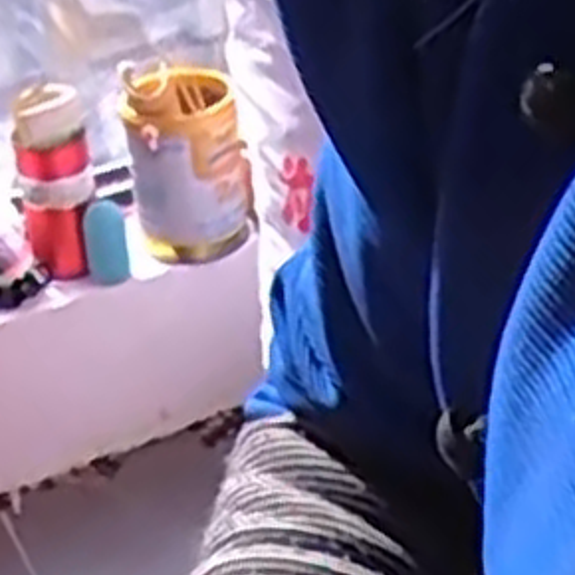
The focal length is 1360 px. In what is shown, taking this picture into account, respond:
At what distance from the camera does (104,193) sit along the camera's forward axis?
1.529 m

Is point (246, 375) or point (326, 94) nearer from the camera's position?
point (326, 94)

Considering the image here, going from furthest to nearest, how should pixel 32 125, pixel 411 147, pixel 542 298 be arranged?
1. pixel 32 125
2. pixel 411 147
3. pixel 542 298

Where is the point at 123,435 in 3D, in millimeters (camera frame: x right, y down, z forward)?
(-193, 174, 1598)

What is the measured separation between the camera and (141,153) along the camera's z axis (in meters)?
1.501

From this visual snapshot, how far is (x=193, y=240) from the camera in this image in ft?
5.082

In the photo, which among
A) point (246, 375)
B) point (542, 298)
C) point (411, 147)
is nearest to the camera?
point (542, 298)

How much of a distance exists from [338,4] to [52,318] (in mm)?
1275

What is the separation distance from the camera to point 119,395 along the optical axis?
1573 millimetres

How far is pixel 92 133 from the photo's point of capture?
4.869ft

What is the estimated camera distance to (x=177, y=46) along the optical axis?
6.446 ft

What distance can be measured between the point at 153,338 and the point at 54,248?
15.6 centimetres

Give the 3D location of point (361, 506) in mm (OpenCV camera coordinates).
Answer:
(18, 55, 341)

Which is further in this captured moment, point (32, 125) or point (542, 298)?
point (32, 125)

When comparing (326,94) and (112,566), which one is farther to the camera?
(112,566)

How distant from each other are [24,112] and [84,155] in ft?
0.271

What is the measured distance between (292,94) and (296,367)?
776 millimetres

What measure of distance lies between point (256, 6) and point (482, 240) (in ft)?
3.054

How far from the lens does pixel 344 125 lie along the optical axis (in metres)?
0.259

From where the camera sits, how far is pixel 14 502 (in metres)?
1.523

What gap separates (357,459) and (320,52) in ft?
0.419

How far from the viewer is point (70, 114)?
145.8 centimetres

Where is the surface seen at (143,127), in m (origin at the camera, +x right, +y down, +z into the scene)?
(-0.154, -0.171, 1.466)
